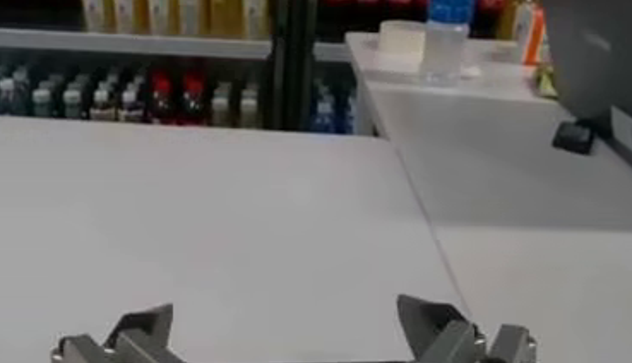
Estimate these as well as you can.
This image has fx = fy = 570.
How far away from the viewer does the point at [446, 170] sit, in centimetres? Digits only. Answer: 58.4
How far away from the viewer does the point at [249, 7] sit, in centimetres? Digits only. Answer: 125.8
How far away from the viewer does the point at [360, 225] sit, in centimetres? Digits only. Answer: 46.6
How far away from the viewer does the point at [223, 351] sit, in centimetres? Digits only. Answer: 32.5
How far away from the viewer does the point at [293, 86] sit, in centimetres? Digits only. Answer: 123.1
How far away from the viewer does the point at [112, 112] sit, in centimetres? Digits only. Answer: 131.4
